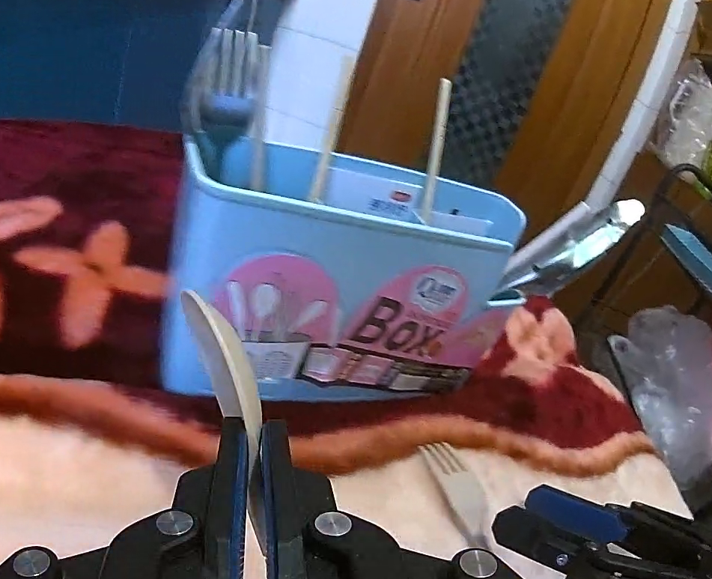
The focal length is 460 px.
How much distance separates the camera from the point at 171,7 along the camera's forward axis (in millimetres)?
790

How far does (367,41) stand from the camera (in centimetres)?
130.1

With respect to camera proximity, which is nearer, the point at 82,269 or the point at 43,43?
the point at 82,269

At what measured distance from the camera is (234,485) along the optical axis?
0.086 meters

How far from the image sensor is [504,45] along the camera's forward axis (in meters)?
1.222

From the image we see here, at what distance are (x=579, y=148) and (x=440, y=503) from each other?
1.446 m

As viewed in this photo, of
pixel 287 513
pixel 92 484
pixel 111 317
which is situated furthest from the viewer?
pixel 111 317

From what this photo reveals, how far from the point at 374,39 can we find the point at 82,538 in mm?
1447

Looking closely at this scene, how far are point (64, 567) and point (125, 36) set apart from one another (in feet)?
3.008

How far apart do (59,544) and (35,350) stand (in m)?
0.102

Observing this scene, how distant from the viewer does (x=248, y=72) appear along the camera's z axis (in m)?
0.184

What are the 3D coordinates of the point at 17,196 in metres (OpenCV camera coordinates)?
(-0.236, -0.071, 0.261)

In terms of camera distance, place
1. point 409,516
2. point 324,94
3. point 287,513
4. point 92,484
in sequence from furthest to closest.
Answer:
point 324,94
point 409,516
point 92,484
point 287,513

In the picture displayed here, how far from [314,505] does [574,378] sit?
1.048ft

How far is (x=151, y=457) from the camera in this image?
0.168 meters

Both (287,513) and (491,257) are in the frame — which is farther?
(491,257)

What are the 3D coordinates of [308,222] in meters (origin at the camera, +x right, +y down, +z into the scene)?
(-0.017, -0.024, 0.166)

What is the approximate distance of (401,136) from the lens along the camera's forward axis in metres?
1.413

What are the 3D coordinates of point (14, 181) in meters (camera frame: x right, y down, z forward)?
(-0.251, -0.087, 0.272)

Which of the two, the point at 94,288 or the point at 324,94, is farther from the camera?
the point at 324,94

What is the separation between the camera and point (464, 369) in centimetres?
27.4

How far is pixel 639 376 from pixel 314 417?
47.5 centimetres

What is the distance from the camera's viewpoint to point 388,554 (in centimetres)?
7.1
